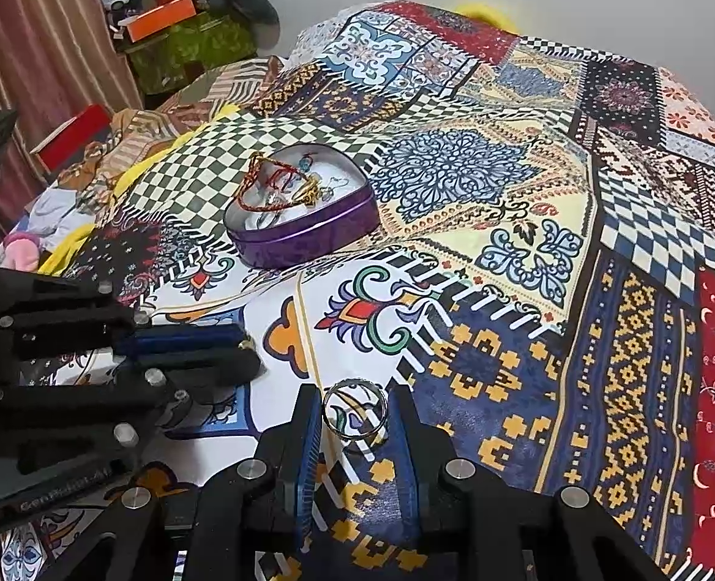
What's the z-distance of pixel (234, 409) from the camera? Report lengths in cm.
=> 14.5 cm.
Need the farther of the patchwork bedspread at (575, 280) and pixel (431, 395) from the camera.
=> The patchwork bedspread at (575, 280).
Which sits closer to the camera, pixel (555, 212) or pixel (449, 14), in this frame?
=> Pixel (555, 212).
